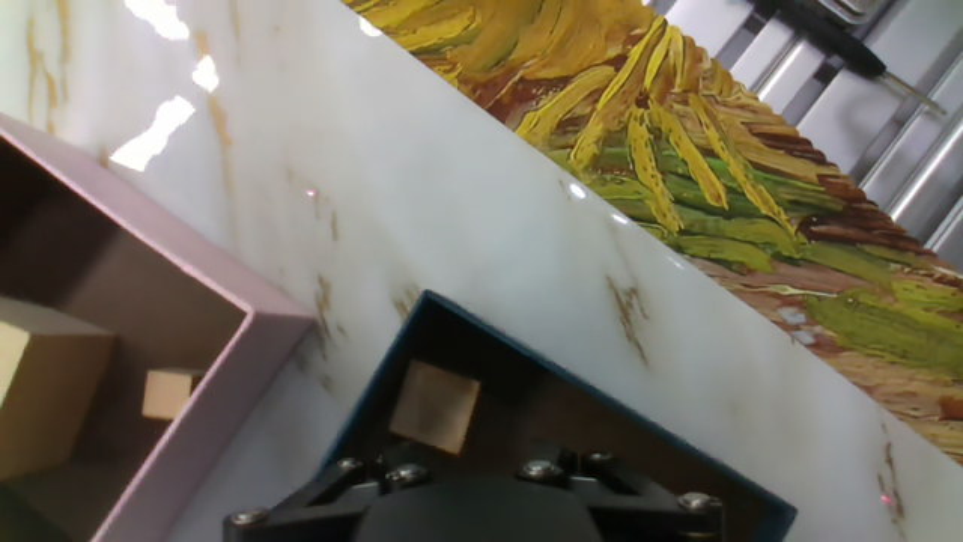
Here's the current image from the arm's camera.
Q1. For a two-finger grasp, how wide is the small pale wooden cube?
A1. About 31 millimetres

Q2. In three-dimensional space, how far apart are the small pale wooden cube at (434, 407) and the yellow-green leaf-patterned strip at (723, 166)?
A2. About 169 millimetres

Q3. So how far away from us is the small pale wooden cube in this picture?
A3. About 284 millimetres

